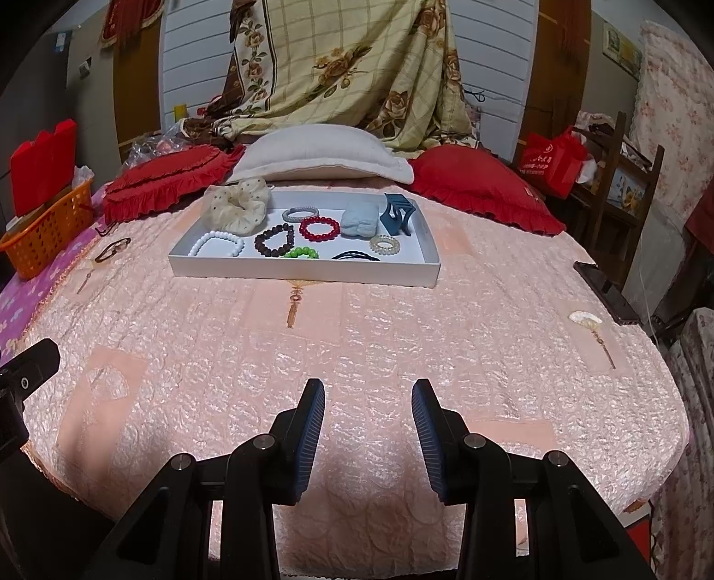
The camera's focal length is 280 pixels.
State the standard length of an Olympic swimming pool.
50 metres

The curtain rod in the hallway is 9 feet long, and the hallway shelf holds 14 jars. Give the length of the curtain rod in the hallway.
9 feet

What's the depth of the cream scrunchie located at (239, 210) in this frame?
About 0.408 m.

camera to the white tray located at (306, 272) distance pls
About 0.320 m.

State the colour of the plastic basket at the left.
Orange

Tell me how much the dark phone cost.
Can't tell from the photo.

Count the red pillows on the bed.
Two

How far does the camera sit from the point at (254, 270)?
About 0.316 m.

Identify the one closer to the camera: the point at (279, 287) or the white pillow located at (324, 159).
The point at (279, 287).

